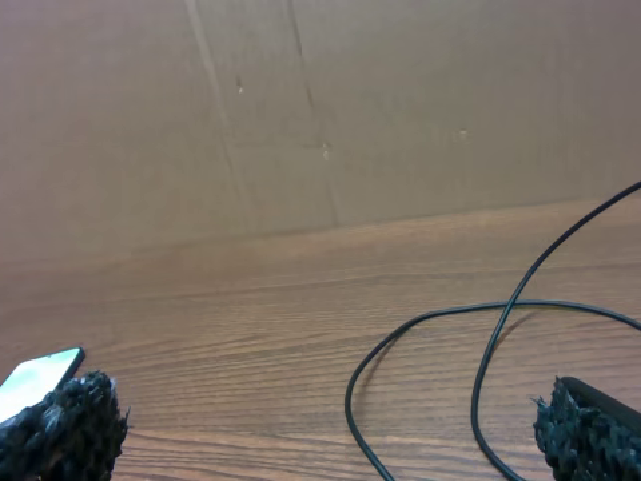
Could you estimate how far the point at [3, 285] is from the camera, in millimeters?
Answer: 766
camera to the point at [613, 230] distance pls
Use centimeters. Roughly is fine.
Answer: 47
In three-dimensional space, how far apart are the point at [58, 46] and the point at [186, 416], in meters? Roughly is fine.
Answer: 0.57
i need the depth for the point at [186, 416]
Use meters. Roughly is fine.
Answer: 0.37
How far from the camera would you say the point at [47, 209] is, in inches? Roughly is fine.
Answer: 31
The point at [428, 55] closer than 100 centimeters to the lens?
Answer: yes
